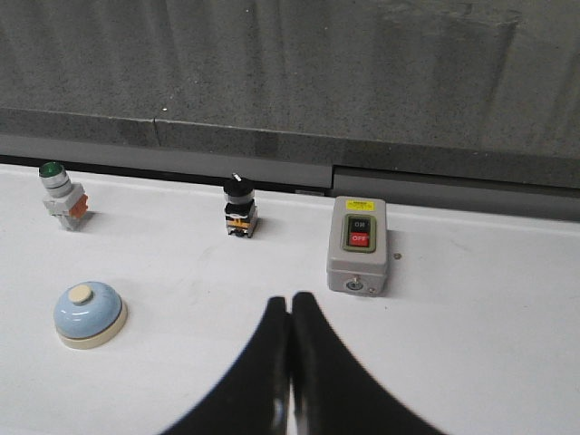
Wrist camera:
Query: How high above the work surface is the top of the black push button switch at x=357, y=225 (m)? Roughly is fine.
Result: Its top is 0.05 meters up.
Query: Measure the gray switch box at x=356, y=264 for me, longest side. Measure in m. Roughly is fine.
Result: Around 0.10 meters, longest side.
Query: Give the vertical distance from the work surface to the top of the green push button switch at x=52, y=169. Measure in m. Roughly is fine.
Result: Its top is 0.08 meters up.
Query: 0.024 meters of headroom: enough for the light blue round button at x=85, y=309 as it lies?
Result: No
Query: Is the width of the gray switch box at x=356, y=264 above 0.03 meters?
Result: Yes
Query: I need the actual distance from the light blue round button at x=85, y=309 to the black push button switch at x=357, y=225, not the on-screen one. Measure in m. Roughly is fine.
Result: My estimate is 0.27 meters.
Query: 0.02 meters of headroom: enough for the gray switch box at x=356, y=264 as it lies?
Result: No
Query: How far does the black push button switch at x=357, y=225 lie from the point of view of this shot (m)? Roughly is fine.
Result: It's about 0.45 meters away.
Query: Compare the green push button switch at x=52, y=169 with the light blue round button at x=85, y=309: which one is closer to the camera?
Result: Looks like the light blue round button.
